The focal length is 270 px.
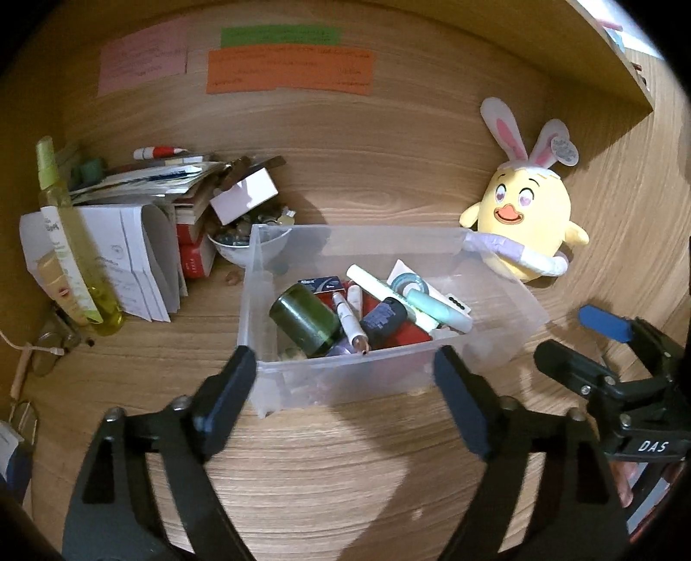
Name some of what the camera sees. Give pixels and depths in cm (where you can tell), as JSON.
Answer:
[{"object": "green jar", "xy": [305, 319], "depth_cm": 20.5}, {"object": "yellow plush chick", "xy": [525, 212], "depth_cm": 28.6}, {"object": "dark blue tube", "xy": [382, 322], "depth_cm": 19.8}, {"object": "cable", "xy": [26, 350]}, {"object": "clear plastic bin", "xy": [359, 231]}, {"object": "white box", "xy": [244, 194], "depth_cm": 26.4}]

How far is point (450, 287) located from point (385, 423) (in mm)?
208

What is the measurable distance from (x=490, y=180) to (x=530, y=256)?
0.180 metres

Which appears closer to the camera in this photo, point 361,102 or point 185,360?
point 185,360

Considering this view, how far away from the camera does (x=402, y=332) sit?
8.95 inches

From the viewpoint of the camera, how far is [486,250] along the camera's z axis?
0.909 feet

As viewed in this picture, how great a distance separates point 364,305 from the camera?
26.4 centimetres

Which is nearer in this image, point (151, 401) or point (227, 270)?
point (151, 401)

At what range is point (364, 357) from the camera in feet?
0.494

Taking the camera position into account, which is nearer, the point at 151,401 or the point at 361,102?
the point at 151,401

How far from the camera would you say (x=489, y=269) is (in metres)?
0.275

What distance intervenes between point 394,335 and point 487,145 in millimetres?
344

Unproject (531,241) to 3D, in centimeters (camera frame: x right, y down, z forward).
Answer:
(24.5, -5.0, 28.4)

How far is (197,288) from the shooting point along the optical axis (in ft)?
0.928

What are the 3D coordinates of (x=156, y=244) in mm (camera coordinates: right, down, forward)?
(-175, -32, 201)

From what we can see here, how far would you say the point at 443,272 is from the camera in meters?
0.342

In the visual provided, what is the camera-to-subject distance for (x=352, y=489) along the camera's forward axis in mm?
144

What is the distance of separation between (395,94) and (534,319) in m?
0.312
